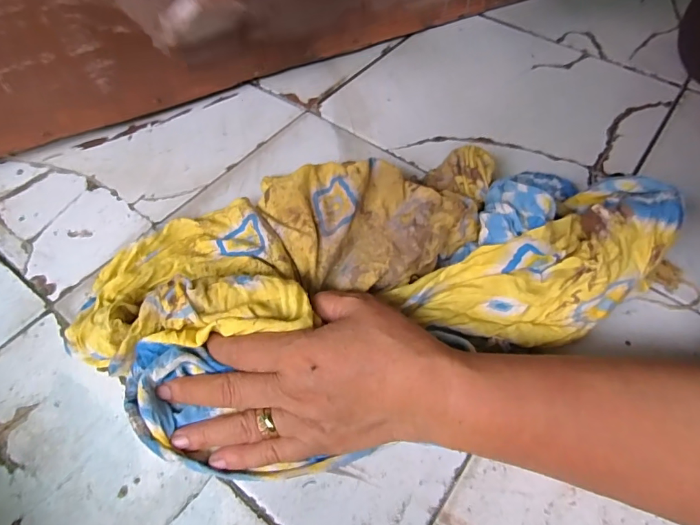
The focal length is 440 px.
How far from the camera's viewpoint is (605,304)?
30.8 cm

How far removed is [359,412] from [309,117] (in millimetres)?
321

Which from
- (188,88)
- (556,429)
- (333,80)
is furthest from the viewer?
(333,80)

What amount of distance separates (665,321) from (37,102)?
0.553 m

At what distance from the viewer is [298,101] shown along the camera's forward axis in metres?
0.483

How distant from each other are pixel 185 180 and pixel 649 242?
377mm

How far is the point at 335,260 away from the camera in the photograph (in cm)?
33.8

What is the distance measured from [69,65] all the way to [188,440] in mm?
340

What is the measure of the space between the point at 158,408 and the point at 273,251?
131 mm

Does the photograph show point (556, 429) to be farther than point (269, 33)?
No

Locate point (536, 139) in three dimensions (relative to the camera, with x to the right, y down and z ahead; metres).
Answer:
(0.187, -0.125, 0.456)

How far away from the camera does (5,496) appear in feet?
0.849

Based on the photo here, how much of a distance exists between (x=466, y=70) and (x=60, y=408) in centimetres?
51.9

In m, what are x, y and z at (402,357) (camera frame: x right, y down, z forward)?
(0.029, 0.053, 0.247)

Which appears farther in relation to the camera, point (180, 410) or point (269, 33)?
point (269, 33)

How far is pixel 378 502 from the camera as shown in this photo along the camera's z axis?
0.264 m

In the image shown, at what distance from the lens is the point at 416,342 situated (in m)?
0.253

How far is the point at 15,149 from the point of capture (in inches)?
16.04

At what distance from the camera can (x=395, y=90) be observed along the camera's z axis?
49.6cm

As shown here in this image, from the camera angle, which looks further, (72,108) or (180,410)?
(72,108)

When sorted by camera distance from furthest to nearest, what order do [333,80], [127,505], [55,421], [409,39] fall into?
[409,39] → [333,80] → [55,421] → [127,505]

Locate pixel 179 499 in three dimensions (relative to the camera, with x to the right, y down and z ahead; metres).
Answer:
(-0.102, 0.141, 0.260)

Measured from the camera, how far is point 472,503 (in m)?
0.263
